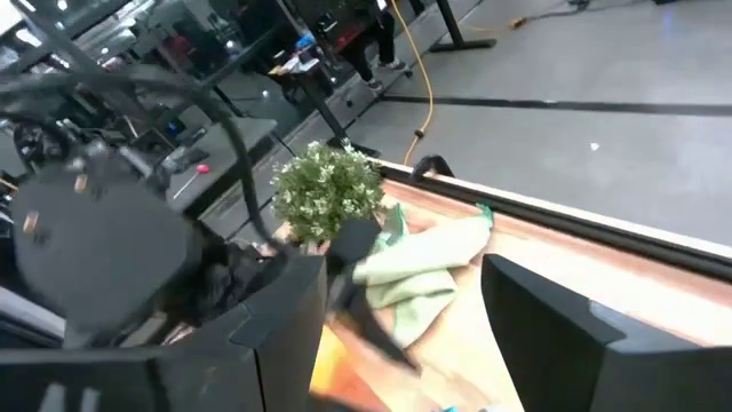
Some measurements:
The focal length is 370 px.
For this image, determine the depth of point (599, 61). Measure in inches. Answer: 88.0 in.
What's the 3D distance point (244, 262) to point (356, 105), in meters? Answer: 3.512 m.
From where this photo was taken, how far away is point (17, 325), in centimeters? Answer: 226.4 cm.
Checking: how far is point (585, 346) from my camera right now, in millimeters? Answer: 62 mm.
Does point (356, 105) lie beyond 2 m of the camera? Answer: Yes.
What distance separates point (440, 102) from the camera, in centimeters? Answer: 292.3 cm.
